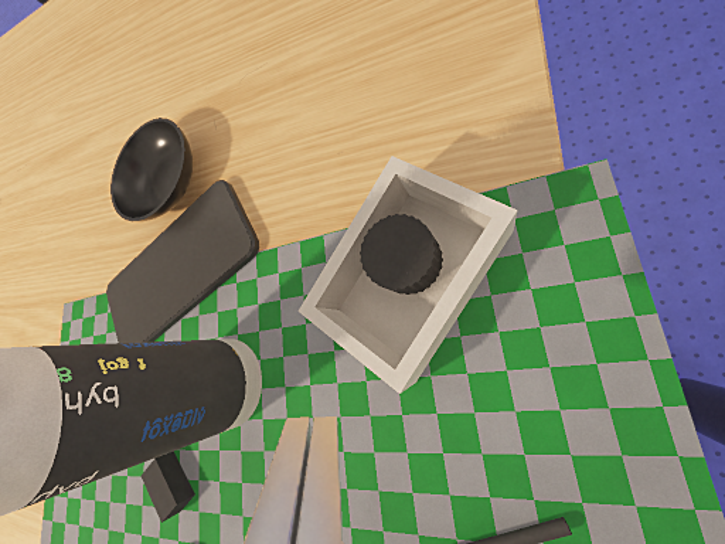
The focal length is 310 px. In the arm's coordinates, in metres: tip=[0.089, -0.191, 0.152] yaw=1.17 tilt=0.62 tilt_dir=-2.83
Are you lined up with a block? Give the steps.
Block: pixel (167, 486)
Where the gripper would land if lowered straight down: (404, 388)
Gap right in the image ~ -0.161 m
Gap up in the image ~ -0.068 m
Image right, in the arm's axes = (cos(yaw), sin(yaw)) = (cos(1.17), sin(1.17)) = (0.390, 0.921)
Image up, in the arm's axes = (-sin(yaw), cos(yaw)) = (-0.921, 0.390)
Move = gap right * image right + gap up * image up = -0.161 * (0.390, 0.921) + (-0.068) * (-0.921, 0.390) = (0.000, -0.175) m
Goal = tip + move = (0.089, -0.191) + (0.000, -0.175) = (0.089, -0.366) m
Distance to move = sqrt(0.000**2 + (-0.175)**2) = 0.175 m
Lined up (within 0.02 m)? 0.175 >= 0.02, so no
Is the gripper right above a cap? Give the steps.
Cap: pixel (401, 254)
Where the gripper would land if lowered straight down: (404, 388)
Gap right in the image ~ 0.009 m
Gap up in the image ~ 0.070 m
Image right, in the arm's axes = (cos(yaw), sin(yaw)) = (cos(1.17), sin(1.17)) = (0.390, 0.921)
Image up, in the arm's axes = (-sin(yaw), cos(yaw)) = (-0.921, 0.390)
Move = gap right * image right + gap up * image up = 0.009 * (0.390, 0.921) + 0.070 * (-0.921, 0.390) = (-0.061, 0.036) m
Goal = tip + move = (0.089, -0.191) + (-0.061, 0.036) = (0.028, -0.155) m
Distance to move = sqrt((-0.061)**2 + 0.036**2) = 0.071 m
Lined up (within 0.02 m)? 0.071 >= 0.02, so no
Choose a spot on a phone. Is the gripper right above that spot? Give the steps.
Phone: pixel (181, 265)
Where the gripper would land if lowered straight down: (404, 388)
Gap right in the image ~ -0.176 m
Gap up in the image ~ 0.085 m
Image right, in the arm's axes = (cos(yaw), sin(yaw)) = (cos(1.17), sin(1.17)) = (0.390, 0.921)
Image up, in the arm's axes = (-sin(yaw), cos(yaw)) = (-0.921, 0.390)
Move = gap right * image right + gap up * image up = -0.176 * (0.390, 0.921) + 0.085 * (-0.921, 0.390) = (-0.147, -0.129) m
Goal = tip + move = (0.089, -0.191) + (-0.147, -0.129) = (-0.058, -0.320) m
Distance to move = sqrt((-0.147)**2 + (-0.129)**2) = 0.196 m
Lined up (within 0.02 m)? 0.196 >= 0.02, so no
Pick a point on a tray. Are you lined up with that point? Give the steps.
Tray: pixel (408, 312)
Where the gripper would land if lowered straight down: (404, 388)
Gap right in the image ~ 0.005 m
Gap up in the image ~ 0.042 m
Image right, in the arm's axes = (cos(yaw), sin(yaw)) = (cos(1.17), sin(1.17)) = (0.390, 0.921)
Image up, in the arm's axes = (-sin(yaw), cos(yaw)) = (-0.921, 0.390)
Move = gap right * image right + gap up * image up = 0.005 * (0.390, 0.921) + 0.042 * (-0.921, 0.390) = (-0.037, 0.021) m
Goal = tip + move = (0.089, -0.191) + (-0.037, 0.021) = (0.052, -0.170) m
Distance to move = sqrt((-0.037)**2 + 0.021**2) = 0.043 m
Lined up (within 0.02 m)? 0.043 >= 0.02, so no
